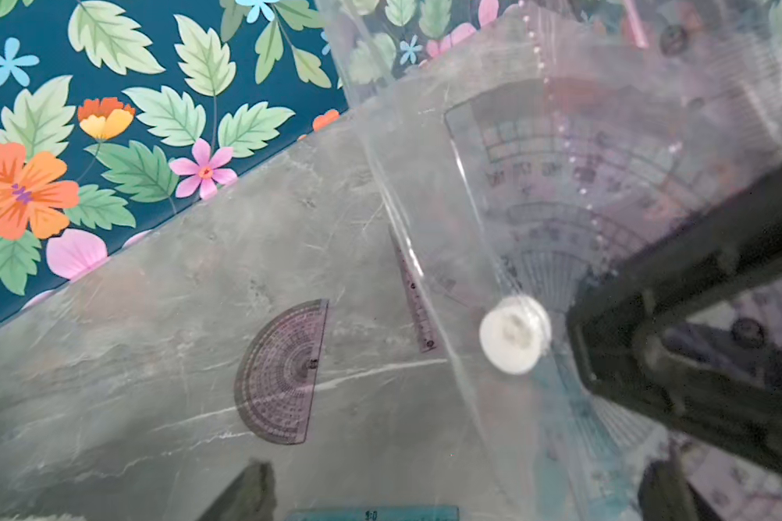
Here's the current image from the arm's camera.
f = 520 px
fingers to the purple protractor @ [271, 386] how far
Measure in cm. No need to be exact.
Answer: 30 centimetres
